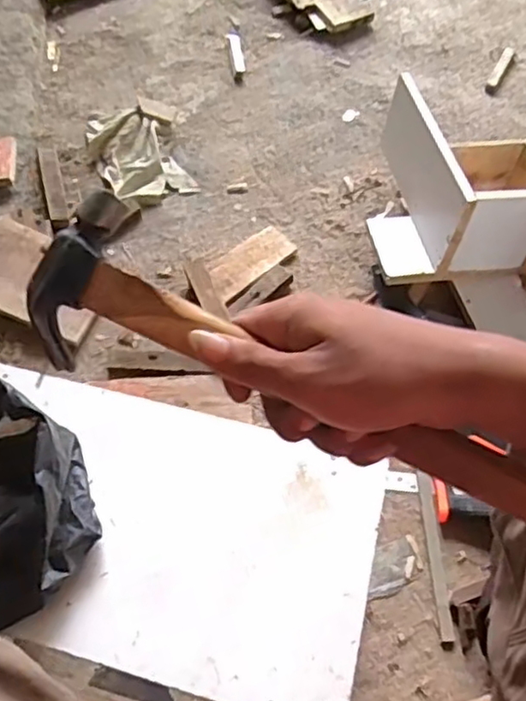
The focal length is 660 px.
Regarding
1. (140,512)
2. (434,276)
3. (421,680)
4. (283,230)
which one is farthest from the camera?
(283,230)

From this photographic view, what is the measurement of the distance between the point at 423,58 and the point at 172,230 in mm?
637

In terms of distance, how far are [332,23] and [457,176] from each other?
61.4 centimetres

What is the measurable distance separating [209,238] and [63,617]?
680mm

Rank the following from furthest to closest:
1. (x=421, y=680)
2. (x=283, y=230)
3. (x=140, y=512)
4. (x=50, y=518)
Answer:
(x=283, y=230), (x=421, y=680), (x=140, y=512), (x=50, y=518)

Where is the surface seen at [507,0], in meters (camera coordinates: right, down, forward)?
(0.503, -0.722, 1.386)

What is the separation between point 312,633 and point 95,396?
11.15 inches

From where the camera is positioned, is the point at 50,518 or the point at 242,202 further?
the point at 242,202

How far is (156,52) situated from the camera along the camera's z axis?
130.5 cm

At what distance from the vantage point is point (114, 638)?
1.654 ft

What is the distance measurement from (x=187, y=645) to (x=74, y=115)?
1.002 m

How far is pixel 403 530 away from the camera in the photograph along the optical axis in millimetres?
811

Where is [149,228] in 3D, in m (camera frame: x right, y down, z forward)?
(-0.183, -0.196, 1.066)

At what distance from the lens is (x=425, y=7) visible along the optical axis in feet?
4.506

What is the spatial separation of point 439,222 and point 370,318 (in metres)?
0.690

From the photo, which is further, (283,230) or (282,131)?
(282,131)

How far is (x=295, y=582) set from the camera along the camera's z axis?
534 millimetres

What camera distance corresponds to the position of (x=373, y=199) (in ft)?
3.636

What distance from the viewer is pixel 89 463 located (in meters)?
0.586

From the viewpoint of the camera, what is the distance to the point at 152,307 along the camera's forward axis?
1.131 ft

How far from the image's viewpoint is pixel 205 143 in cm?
117.6

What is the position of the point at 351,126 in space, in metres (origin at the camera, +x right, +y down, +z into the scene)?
(0.160, -0.406, 1.208)

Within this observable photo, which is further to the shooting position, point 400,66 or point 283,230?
point 400,66
